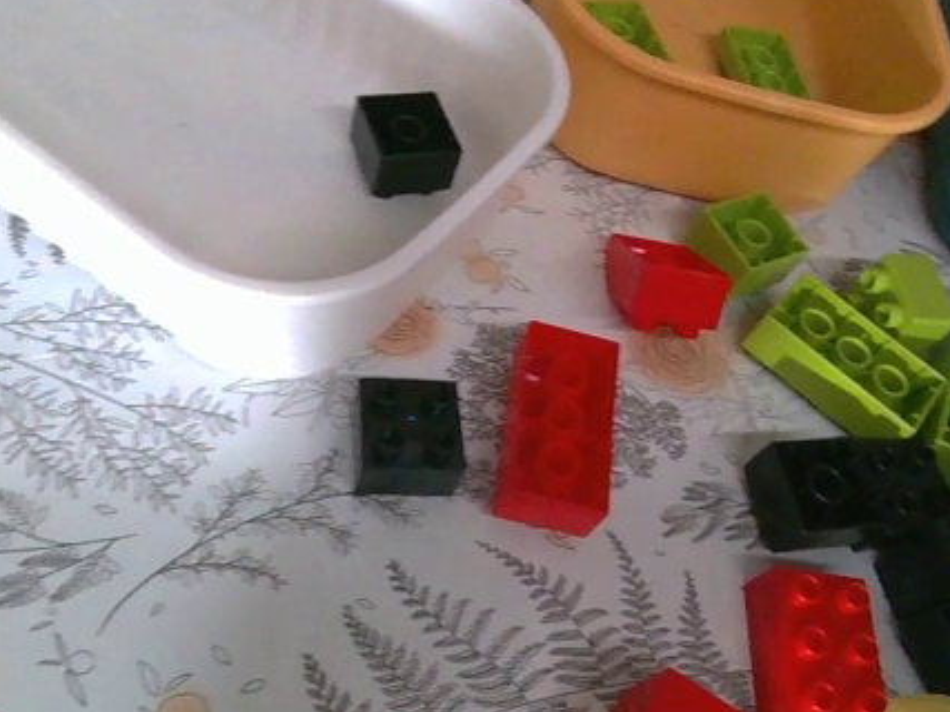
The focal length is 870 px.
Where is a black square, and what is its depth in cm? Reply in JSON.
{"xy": [401, 132], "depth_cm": 31.4}
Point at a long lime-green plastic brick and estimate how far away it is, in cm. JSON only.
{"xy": [859, 377], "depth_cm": 31.2}
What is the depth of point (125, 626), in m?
0.237
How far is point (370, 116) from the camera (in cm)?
31.0
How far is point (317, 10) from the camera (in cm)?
34.1
